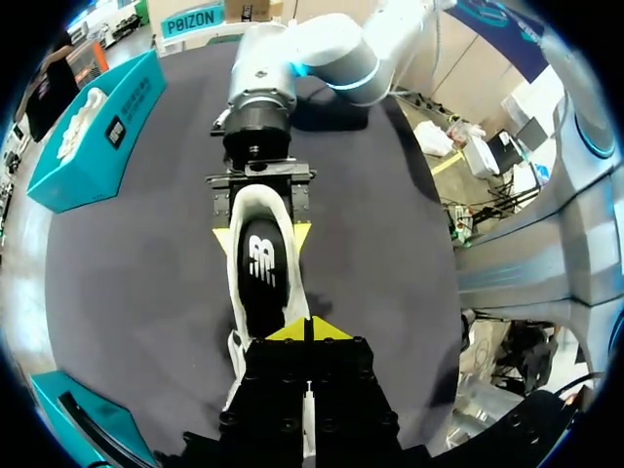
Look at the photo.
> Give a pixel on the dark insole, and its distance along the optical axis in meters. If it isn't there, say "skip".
(263,268), 0.232m
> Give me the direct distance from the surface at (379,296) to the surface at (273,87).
0.322m
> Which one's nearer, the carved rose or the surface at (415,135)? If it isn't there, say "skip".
skip
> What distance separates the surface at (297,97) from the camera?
0.375m
